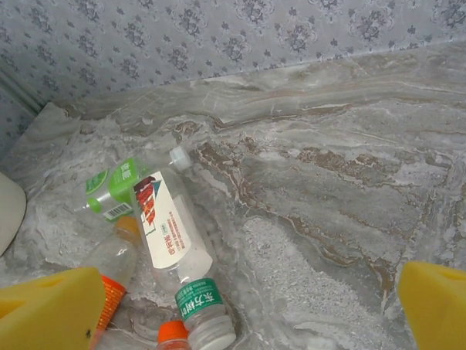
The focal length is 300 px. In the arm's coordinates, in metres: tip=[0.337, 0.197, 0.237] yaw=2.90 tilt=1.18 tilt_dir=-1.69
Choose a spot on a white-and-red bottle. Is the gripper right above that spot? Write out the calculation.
White-and-red bottle: at (166, 226)
Where the gripper would land: below the picture
Error right in the picture ≈ -0.136 m
Error up in the picture ≈ 0.123 m
Picture right, in the arm's axes = (cos(yaw), sin(yaw)) = (cos(2.90), sin(2.90)) = (-0.971, 0.239)
Picture up, in the arm's axes = (-sin(yaw), cos(yaw)) = (-0.239, -0.971)
Move = error right × picture right + error up × picture up = -0.136 × (-0.971, 0.239) + 0.123 × (-0.239, -0.971) = (0.103, -0.152) m
Target = tip + move = (0.337, 0.197) + (0.103, -0.152) = (0.440, 0.045) m
Length of the move = √(0.103² + (-0.152)²) = 0.184 m
Lined up (within 0.02 m)? 0.184 ≥ 0.02, so no
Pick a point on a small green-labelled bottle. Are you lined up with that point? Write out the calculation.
Small green-labelled bottle: at (201, 307)
Where the gripper would land: below the picture
Error right in the picture ≈ -0.100 m
Error up in the picture ≈ 0.046 m
Picture right, in the arm's axes = (cos(yaw), sin(yaw)) = (cos(2.90), sin(2.90)) = (-0.971, 0.239)
Picture up, in the arm's axes = (-sin(yaw), cos(yaw)) = (-0.239, -0.971)
Move = error right × picture right + error up × picture up = -0.100 × (-0.971, 0.239) + 0.046 × (-0.239, -0.971) = (0.086, -0.069) m
Target = tip + move = (0.337, 0.197) + (0.086, -0.069) = (0.423, 0.128) m
Length of the move = √(0.086² + (-0.069)²) = 0.110 m
Lined up (within 0.02 m)? 0.110 ≥ 0.02, so no
